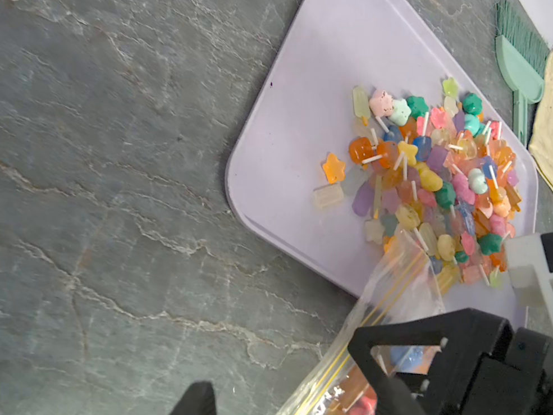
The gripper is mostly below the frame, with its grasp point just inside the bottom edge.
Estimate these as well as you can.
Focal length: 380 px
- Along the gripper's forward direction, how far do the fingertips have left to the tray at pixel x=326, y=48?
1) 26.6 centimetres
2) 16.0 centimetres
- 1
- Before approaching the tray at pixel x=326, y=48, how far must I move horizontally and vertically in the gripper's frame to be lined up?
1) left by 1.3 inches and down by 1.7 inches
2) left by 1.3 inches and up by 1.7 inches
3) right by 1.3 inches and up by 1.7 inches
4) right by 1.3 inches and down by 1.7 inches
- 3
